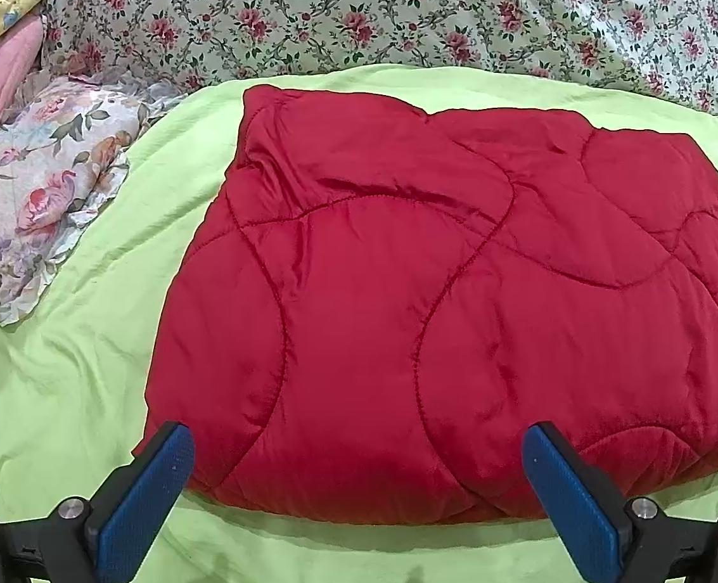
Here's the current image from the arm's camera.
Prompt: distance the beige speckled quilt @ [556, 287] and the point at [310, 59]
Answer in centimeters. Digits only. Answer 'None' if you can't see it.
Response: None

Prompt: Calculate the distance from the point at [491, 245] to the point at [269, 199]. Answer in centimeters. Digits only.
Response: 13.1

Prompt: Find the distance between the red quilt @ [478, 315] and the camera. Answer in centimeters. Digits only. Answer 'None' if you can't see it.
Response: 17.5

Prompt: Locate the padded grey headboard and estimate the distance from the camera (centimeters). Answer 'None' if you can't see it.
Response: None

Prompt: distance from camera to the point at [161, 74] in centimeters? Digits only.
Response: 50.4

